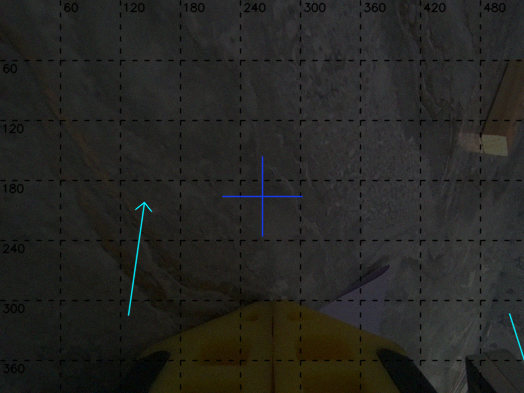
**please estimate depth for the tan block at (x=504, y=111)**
215 millimetres

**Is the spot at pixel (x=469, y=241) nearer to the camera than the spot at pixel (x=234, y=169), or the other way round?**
the spot at pixel (x=234, y=169)

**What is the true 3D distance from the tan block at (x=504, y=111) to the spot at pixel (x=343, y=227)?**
180 millimetres

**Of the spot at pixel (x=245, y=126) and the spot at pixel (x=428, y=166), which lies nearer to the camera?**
the spot at pixel (x=245, y=126)

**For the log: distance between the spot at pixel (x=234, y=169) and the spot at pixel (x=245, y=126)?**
10 millimetres

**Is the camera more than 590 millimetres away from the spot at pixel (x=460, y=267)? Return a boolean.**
false

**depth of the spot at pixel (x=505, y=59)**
217 millimetres

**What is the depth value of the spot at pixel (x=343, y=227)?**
114 millimetres

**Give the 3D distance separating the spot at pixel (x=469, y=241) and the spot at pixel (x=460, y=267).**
25 millimetres

